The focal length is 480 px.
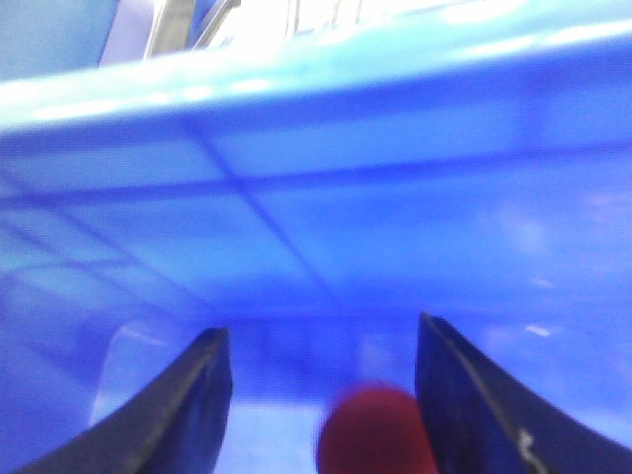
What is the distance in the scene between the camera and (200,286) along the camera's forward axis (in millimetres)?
180

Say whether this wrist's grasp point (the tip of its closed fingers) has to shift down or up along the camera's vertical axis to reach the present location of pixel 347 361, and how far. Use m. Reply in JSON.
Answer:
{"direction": "down", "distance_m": 0.028}

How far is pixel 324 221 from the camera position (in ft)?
0.421

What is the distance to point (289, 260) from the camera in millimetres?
153

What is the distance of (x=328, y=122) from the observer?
0.303 ft

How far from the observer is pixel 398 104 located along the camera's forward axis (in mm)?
87

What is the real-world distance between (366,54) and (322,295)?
115 mm

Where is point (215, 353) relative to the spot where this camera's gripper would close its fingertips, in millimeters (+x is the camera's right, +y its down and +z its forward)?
(-22, -5, -16)

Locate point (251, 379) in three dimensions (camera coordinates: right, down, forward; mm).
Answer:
(-32, 70, 222)

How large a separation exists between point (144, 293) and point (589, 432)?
161mm

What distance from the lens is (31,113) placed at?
0.344 ft

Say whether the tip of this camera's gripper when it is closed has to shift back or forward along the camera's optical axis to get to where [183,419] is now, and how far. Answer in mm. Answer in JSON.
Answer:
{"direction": "back", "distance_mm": 35}

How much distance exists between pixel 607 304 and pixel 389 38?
144 millimetres

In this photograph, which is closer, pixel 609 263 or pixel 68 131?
pixel 68 131

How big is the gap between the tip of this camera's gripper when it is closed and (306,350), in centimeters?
10.6

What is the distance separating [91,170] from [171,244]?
4.0 centimetres

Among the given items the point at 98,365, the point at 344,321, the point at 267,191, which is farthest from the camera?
the point at 98,365

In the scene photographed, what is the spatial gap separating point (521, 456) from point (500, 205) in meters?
0.066

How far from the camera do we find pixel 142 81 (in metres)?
0.101

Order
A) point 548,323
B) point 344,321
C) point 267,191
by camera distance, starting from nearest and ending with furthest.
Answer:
point 267,191 → point 548,323 → point 344,321

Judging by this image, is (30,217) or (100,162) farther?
(30,217)

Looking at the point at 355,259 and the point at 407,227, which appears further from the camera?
the point at 355,259

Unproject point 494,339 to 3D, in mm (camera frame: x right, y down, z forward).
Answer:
(72, 47, 201)

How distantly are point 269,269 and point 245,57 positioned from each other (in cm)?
8.0

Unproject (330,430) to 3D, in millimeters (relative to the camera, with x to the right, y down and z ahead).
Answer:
(3, 62, 147)

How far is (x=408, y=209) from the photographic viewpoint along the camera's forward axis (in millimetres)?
121

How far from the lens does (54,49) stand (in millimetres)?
320
